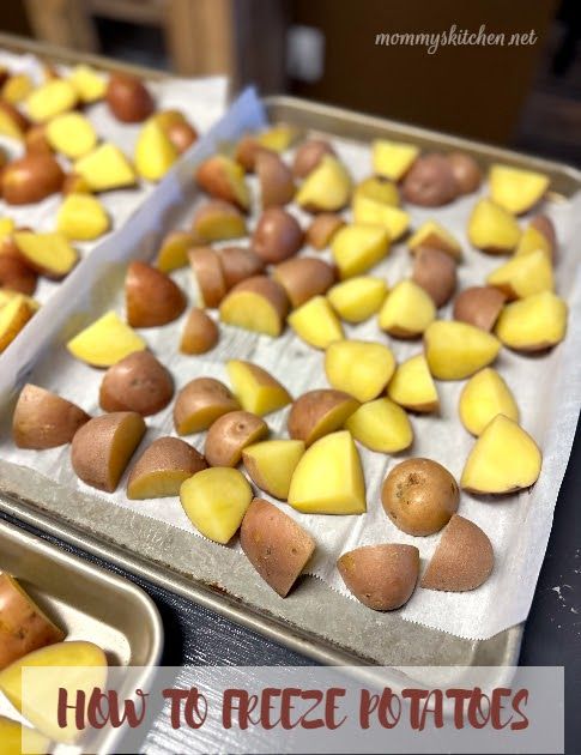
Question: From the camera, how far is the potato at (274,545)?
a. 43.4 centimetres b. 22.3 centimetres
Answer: a

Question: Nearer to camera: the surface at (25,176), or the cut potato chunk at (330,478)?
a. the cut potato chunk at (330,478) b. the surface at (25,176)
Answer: a

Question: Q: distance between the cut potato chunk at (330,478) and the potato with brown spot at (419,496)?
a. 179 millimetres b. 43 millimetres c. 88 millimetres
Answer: b

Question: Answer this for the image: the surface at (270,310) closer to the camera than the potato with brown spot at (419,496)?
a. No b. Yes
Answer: a

